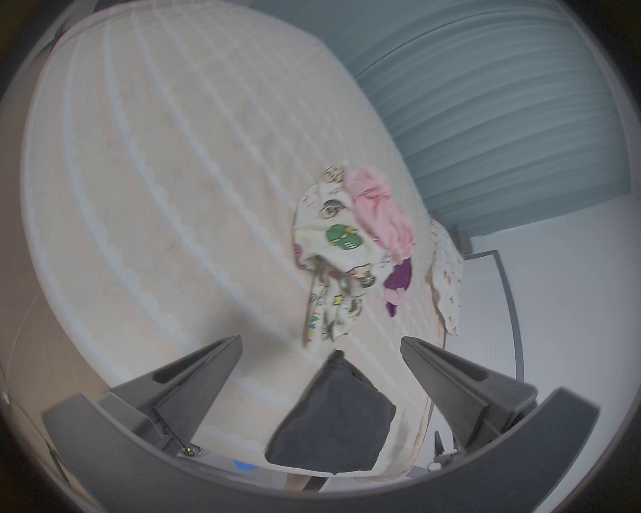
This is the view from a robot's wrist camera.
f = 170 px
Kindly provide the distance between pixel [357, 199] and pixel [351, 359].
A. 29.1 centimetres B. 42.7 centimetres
A
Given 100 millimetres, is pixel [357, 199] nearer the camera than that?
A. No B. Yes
A
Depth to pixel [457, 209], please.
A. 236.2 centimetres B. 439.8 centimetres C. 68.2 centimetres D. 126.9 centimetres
D
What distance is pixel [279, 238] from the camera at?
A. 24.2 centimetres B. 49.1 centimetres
A
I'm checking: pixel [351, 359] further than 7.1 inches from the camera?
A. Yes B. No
A
